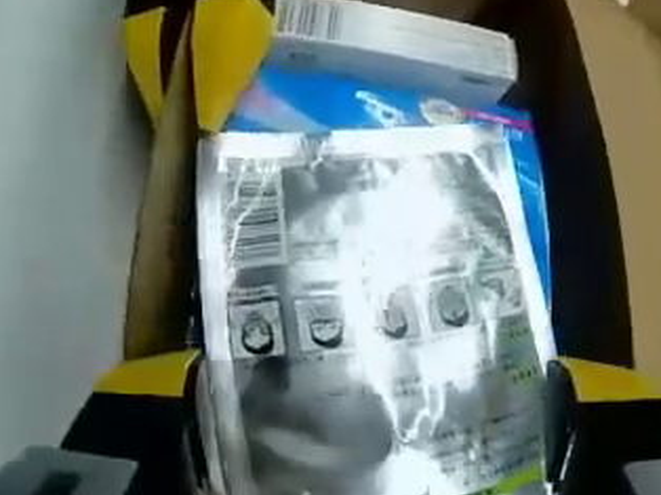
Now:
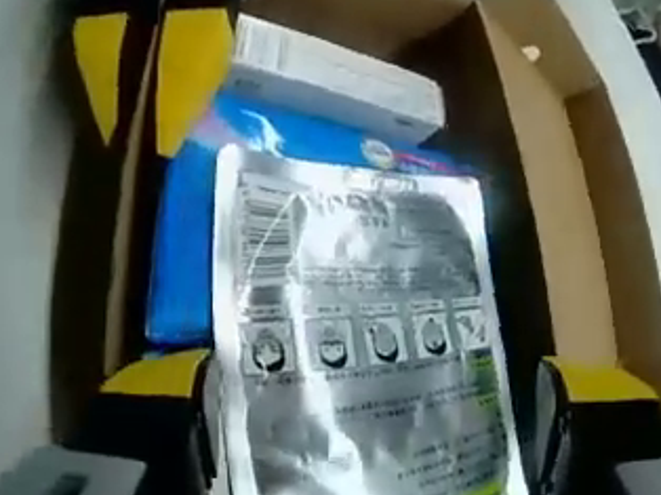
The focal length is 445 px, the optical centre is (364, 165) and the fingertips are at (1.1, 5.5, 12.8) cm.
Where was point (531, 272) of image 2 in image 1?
[611, 233]
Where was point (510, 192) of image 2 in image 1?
[594, 147]
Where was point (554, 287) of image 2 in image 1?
[633, 251]
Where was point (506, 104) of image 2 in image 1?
[580, 50]
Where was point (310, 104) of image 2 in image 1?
[370, 69]
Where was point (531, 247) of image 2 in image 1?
[609, 205]
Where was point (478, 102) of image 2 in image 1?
[560, 52]
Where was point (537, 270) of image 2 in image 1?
[616, 230]
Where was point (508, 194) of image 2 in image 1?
[592, 150]
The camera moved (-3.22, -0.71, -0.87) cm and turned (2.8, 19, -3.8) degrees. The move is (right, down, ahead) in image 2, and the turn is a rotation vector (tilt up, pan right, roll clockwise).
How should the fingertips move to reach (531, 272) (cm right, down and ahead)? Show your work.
In image 1: (611, 233)
Lens distortion: too large to triangulate
Depth by eye ~ 16.8 cm
Right of the camera ~ 6.8 cm
Down from the camera ~ 4.3 cm
Offset = (right, down, depth) - fingertips = (6.8, 4.3, 16.8) - (1.1, 5.5, 12.8) = (5.7, -1.2, 4.0) cm
Is that point where the fingertips would close? no
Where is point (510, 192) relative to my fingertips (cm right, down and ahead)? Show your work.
In image 1: (594, 147)
Lens distortion: too large to triangulate
Depth by eye ~ 18.7 cm
Right of the camera ~ 6.4 cm
Down from the camera ~ 1.2 cm
Offset = (right, down, depth) - fingertips = (6.4, 1.2, 18.7) - (1.1, 5.5, 12.8) = (5.3, -4.3, 5.9) cm
Is that point where the fingertips would close? no
